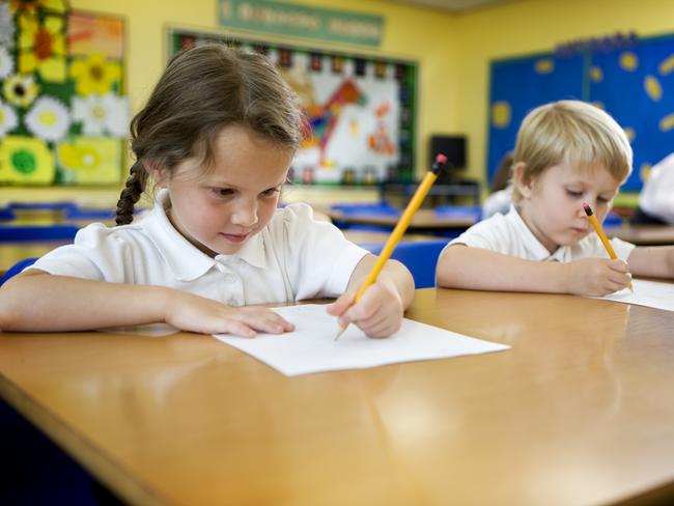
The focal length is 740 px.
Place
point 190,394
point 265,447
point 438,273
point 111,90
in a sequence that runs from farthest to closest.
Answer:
point 111,90
point 438,273
point 190,394
point 265,447

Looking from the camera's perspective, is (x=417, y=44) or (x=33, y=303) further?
(x=417, y=44)

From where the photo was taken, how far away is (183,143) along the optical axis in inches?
40.3

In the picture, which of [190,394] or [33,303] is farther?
[33,303]

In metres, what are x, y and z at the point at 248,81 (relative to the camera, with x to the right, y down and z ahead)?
(-0.13, -0.25, 1.06)

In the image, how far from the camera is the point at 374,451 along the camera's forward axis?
0.45 m

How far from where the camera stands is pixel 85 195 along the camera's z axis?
5945mm

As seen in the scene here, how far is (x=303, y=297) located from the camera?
1156mm

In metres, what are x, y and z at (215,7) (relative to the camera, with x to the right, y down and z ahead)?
(-1.09, -2.19, 6.57)

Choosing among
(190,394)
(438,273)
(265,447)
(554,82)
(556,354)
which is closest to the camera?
(265,447)

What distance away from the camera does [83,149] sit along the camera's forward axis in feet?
19.3

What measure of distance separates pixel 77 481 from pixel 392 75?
692cm

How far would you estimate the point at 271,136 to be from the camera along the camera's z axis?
3.35 ft

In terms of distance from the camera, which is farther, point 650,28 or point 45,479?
point 650,28

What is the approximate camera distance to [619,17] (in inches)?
257

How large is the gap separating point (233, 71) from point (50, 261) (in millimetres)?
376

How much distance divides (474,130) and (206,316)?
756cm

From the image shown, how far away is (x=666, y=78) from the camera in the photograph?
6207 millimetres

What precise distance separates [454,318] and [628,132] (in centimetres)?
612

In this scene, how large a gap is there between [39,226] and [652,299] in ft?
5.37

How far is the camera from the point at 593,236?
5.39 ft

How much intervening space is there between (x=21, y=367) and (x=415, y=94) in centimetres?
745

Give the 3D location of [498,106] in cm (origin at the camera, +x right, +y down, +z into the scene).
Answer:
(168, -153, 768)
